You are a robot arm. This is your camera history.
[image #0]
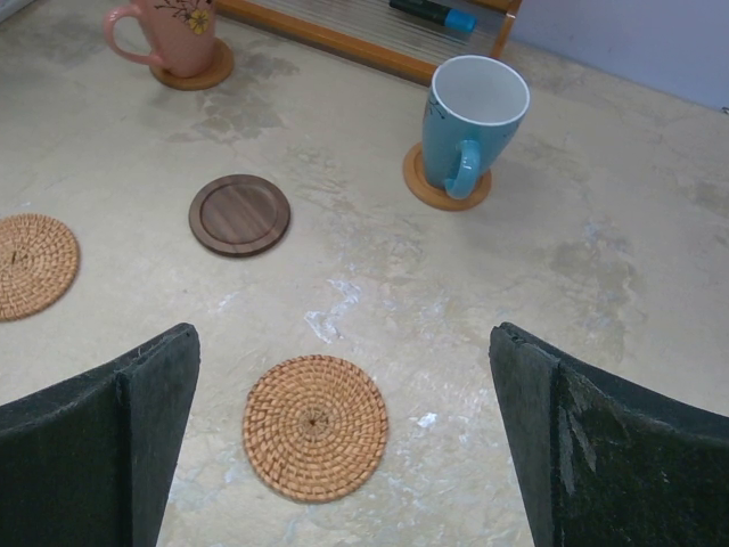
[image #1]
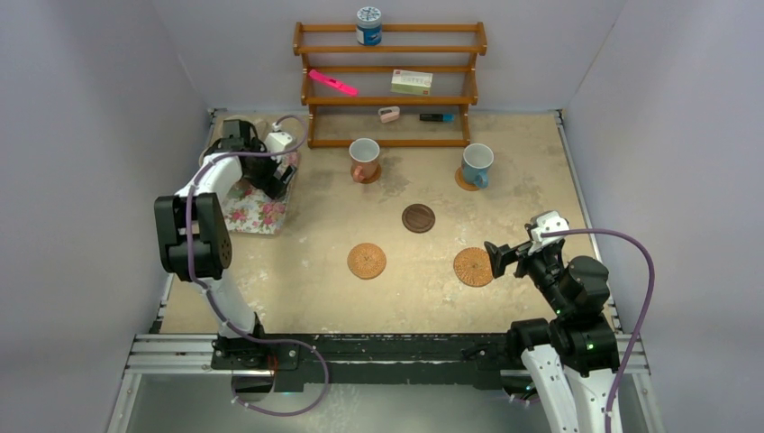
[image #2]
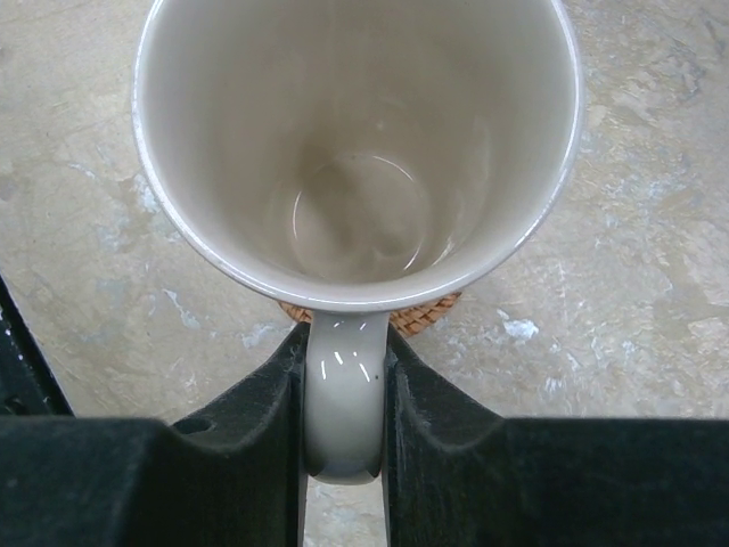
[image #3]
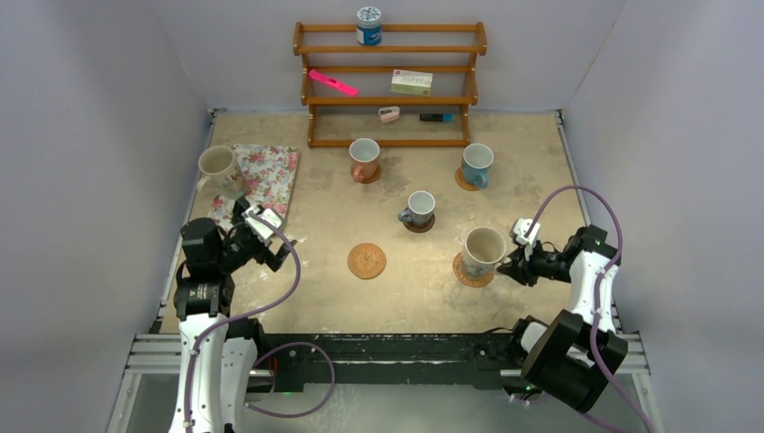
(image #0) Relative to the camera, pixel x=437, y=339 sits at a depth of four hundred twelve millimetres.
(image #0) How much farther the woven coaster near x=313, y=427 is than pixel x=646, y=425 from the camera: two hundred eighty-six millimetres.
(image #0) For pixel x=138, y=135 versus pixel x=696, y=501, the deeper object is pixel x=138, y=135.
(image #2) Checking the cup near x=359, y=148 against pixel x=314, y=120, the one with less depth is pixel x=314, y=120.
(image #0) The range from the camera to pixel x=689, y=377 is four hundred twenty-three millimetres.
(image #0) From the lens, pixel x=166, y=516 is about three hundred twenty-three millimetres away.
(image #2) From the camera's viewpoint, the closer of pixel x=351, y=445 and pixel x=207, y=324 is pixel x=351, y=445.
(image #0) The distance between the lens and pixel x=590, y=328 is four hundred thirty-five millimetres.
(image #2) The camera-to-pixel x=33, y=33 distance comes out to two hundred fifty-six millimetres.
